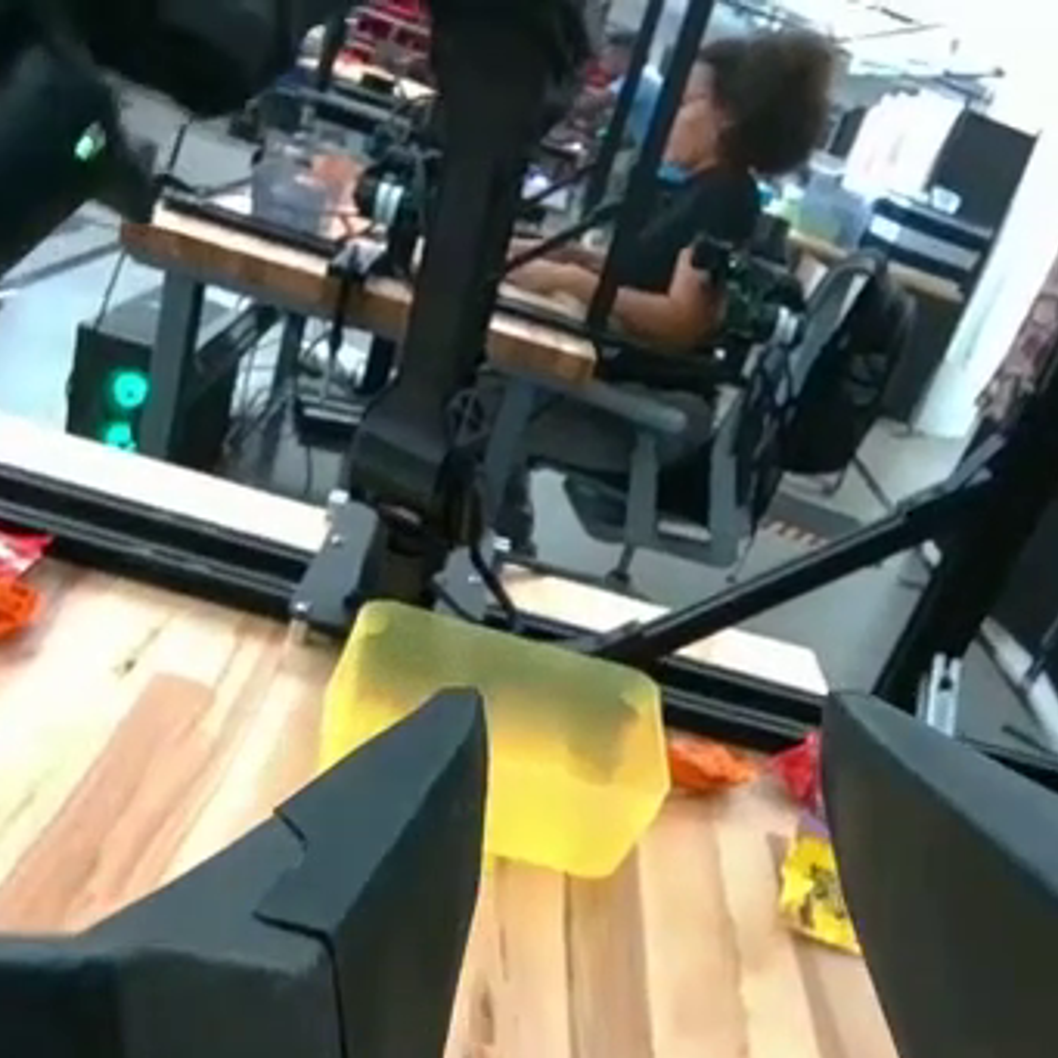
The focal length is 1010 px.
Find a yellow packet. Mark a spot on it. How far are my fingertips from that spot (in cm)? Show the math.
Where the fingertips would meet: at (667, 742), depth: about 11.0 cm
Yellow packet: at (811, 895), depth: about 58.0 cm
Ahead = object depth - fingertip depth = 58.0 - 11.0 = 47.0 cm
Right of the fingertips: about 12.7 cm
Down from the fingertips: about 17.1 cm
Distance = sqrt(ahead^2 + right^2 + down^2) = sqrt(47.0^2 + 12.7^2 + 17.1^2) = 51.6 cm
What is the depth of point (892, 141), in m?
3.973
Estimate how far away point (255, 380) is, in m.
2.582
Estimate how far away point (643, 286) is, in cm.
179.8
